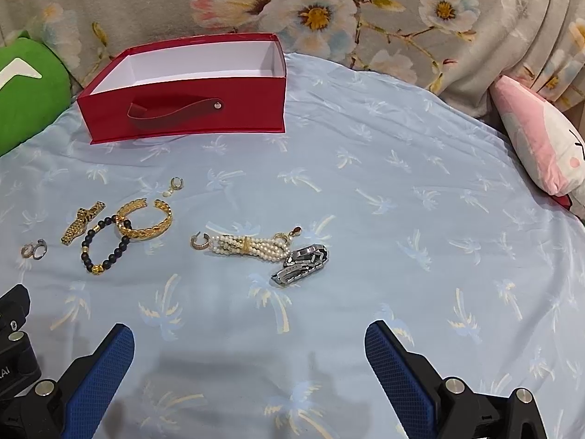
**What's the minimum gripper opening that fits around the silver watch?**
2.5 cm

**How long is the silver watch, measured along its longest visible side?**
5.6 cm

